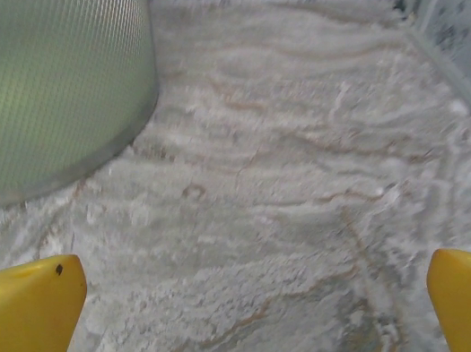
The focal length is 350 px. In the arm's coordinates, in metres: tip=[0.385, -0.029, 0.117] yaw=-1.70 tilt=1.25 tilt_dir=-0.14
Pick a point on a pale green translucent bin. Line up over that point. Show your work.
Pale green translucent bin: pixel (61, 90)
Going straight down, the gripper lands: below the picture
Error right in the picture ≈ -0.102 m
Error up in the picture ≈ 0.109 m
Picture right, in the arm's axes = (cos(yaw), sin(yaw)) = (cos(-1.70), sin(-1.70)) = (-0.129, -0.992)
Picture up, in the arm's axes = (-sin(yaw), cos(yaw)) = (0.992, -0.129)
Move = error right × picture right + error up × picture up = -0.102 × (-0.129, -0.992) + 0.109 × (0.992, -0.129) = (0.121, 0.087) m
Goal = tip + move = (0.385, -0.029) + (0.121, 0.087) = (0.506, 0.058) m
Distance to move = √(0.121² + 0.087²) = 0.149 m
Already lined up (within 0.02 m)? 0.149 ≥ 0.02, so no
